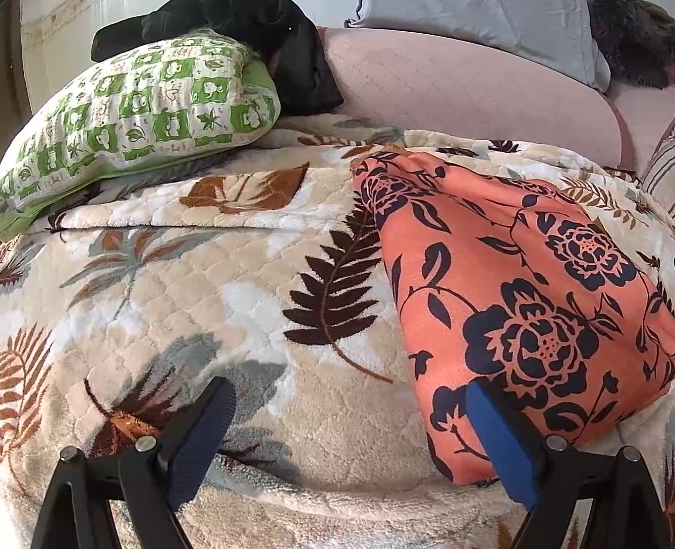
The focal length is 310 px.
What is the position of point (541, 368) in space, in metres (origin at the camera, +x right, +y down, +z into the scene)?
(0.095, 0.042, 0.113)

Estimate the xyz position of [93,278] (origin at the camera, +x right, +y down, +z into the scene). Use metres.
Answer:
(-0.234, -0.001, 0.223)

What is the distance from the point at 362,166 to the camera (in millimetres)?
268

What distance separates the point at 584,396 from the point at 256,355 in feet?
0.608

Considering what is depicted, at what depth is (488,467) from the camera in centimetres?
9.5

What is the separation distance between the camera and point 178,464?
6.1 cm

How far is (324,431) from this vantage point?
0.485ft

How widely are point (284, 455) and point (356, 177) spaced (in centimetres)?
23.5

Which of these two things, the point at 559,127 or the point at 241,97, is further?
the point at 559,127

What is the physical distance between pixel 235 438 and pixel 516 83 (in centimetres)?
62.1

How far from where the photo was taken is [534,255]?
17.7 cm

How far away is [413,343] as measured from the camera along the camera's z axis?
0.481 ft

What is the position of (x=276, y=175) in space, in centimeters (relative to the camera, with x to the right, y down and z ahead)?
(-6.7, -10.8, 31.5)

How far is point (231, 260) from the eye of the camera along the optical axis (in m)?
0.242

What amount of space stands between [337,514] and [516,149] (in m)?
0.541

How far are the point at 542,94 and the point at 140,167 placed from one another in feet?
2.174

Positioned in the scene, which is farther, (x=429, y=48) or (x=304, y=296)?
(x=429, y=48)

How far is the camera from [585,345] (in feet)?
0.382

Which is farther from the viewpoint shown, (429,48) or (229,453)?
(429,48)

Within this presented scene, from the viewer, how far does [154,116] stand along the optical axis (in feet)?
0.905

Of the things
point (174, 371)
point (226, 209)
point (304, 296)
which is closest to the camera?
point (174, 371)

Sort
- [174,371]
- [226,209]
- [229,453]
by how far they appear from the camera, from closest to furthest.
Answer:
[229,453], [174,371], [226,209]

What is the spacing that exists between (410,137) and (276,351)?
0.383 m
